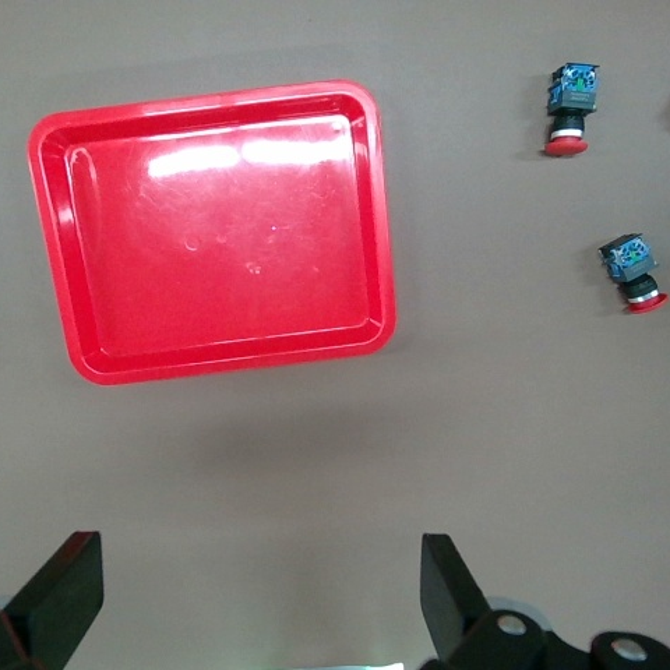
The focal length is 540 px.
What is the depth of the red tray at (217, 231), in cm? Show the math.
Real size ≈ 33.1 cm
Opposite edges: (48, 253), (387, 212)
Apparent size = √((387 - 48)² + (253 - 212)²) = 341 px
Depth = focal length · real size / apparent size = 540 · 33.1 / 341 = 52.4 cm
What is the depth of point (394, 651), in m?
0.656
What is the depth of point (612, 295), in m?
0.574
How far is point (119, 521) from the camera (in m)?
0.610
